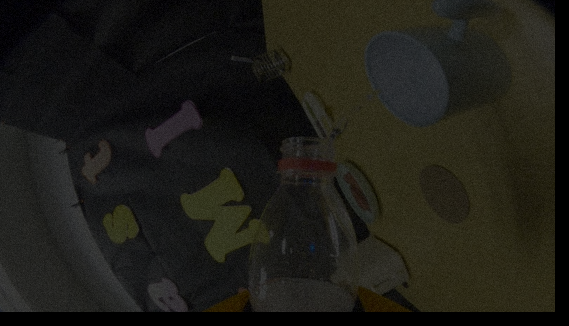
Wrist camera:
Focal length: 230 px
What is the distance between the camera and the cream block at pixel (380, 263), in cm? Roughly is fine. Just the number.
46
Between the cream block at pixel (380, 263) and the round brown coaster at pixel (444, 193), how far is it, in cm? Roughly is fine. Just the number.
32
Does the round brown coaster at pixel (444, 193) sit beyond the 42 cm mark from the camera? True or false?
false
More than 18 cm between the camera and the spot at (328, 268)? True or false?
false
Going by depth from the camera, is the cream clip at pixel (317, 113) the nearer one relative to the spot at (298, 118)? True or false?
true
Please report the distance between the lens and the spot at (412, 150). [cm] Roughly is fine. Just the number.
31
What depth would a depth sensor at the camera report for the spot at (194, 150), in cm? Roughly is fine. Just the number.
88
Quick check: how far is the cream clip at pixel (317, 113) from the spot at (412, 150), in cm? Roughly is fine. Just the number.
35
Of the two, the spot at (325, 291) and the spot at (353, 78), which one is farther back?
spot at (353, 78)
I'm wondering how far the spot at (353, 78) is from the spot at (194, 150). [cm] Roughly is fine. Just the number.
69
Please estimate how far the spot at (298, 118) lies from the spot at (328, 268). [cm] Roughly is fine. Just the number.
78
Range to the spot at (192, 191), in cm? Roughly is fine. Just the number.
87
